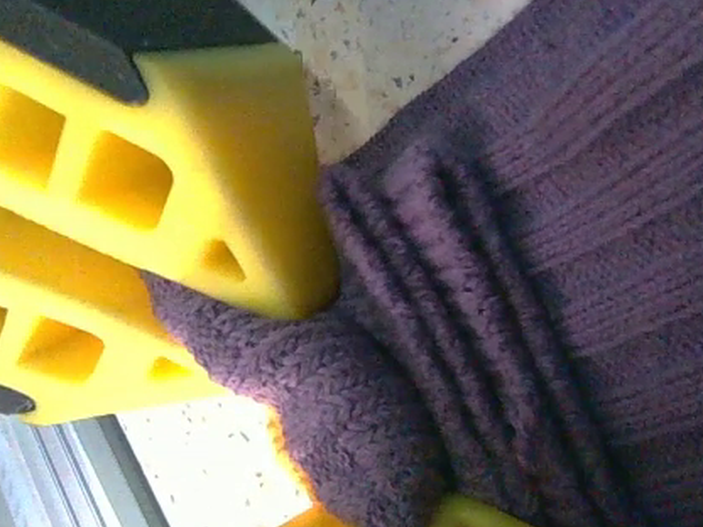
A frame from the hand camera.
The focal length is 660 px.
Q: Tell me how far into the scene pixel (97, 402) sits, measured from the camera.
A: Around 3.9 inches
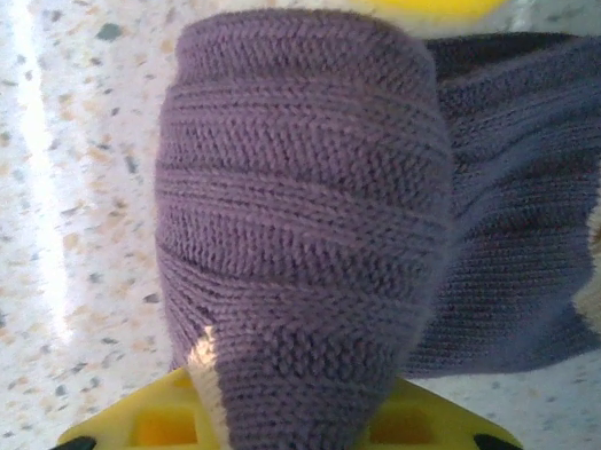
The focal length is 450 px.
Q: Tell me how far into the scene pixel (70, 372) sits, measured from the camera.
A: Around 4.4 inches
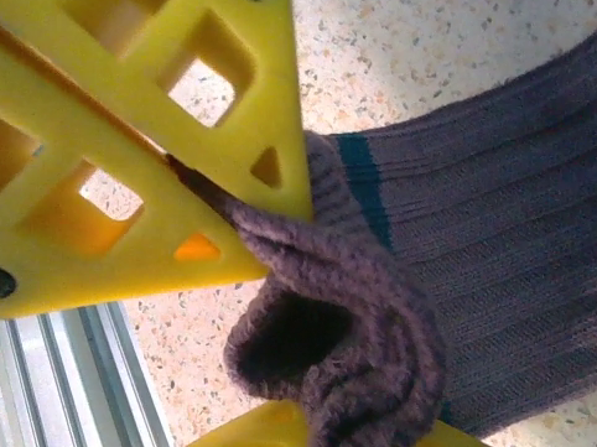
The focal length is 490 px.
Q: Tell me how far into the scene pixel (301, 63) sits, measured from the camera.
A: Around 7.3 inches
